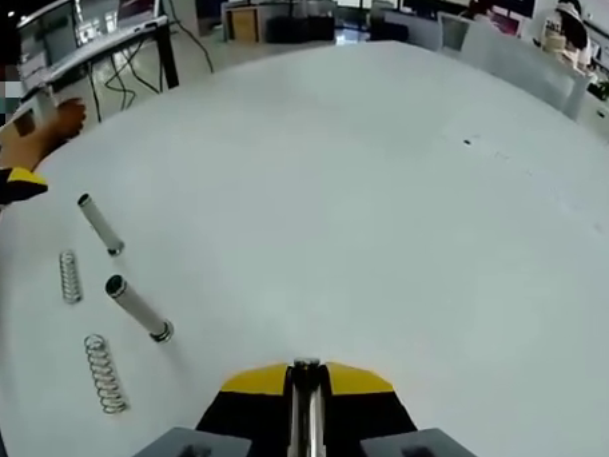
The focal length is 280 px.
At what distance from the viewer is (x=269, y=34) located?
12.502ft

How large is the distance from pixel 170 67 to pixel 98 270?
0.71 meters

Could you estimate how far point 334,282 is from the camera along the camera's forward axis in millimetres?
183

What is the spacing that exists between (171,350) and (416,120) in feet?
1.28

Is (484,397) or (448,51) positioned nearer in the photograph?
(484,397)

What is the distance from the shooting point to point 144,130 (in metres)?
0.36

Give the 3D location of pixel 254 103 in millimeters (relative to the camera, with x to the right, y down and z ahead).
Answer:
(-73, -187, 390)

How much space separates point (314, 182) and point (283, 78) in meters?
0.33

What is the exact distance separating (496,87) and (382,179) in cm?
65.3

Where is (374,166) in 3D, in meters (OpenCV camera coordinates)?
(0.070, -0.063, 0.273)

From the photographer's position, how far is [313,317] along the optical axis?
0.17 metres

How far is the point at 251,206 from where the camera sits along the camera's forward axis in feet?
0.77

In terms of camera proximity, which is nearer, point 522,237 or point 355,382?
point 355,382

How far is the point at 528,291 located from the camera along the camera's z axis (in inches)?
6.68

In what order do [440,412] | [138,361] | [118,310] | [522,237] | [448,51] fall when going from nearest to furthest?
1. [440,412]
2. [138,361]
3. [118,310]
4. [522,237]
5. [448,51]

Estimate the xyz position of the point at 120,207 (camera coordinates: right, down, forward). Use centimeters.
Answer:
(-18.3, -2.3, 24.1)

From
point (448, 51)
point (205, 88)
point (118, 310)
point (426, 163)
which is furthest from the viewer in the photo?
point (448, 51)

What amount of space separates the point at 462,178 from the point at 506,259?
0.355ft

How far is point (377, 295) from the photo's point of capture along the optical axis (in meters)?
0.17

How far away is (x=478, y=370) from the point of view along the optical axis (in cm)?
13.4

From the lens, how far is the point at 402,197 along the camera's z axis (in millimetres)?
242

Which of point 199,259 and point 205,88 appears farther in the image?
point 205,88

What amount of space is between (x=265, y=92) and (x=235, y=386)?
0.43m
